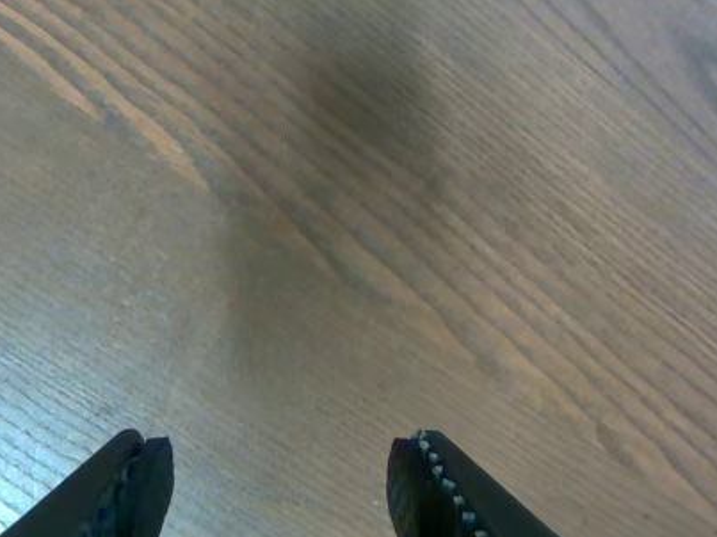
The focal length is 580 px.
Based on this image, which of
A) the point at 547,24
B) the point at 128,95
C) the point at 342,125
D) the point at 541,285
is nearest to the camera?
the point at 128,95

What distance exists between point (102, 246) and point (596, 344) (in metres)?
0.264

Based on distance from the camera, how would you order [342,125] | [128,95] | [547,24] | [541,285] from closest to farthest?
[128,95], [342,125], [541,285], [547,24]

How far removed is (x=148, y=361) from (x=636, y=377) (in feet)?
0.862

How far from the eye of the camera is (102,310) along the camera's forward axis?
0.806ft

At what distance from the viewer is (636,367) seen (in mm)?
342

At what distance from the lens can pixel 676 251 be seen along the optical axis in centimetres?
36.3

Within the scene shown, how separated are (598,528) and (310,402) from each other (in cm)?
17.1

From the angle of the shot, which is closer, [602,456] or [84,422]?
[84,422]

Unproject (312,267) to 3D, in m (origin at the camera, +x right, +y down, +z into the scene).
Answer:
(-0.024, 0.000, 0.283)

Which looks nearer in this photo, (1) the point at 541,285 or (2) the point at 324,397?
(2) the point at 324,397

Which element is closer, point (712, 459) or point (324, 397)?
point (324, 397)

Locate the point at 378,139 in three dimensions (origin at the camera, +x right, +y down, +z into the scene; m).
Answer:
(0.009, -0.067, 0.304)

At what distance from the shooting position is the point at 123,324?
248 millimetres

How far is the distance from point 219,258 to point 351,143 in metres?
0.091

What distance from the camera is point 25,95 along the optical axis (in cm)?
24.4

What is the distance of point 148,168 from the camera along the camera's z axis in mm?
260

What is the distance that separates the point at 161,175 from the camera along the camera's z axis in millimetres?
262

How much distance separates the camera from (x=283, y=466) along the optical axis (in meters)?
0.267

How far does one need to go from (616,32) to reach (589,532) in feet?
0.941

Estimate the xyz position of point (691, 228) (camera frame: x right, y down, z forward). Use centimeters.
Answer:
(19.5, -2.4, 36.9)

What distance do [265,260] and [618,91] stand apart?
239 millimetres

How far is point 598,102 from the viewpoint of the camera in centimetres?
35.7
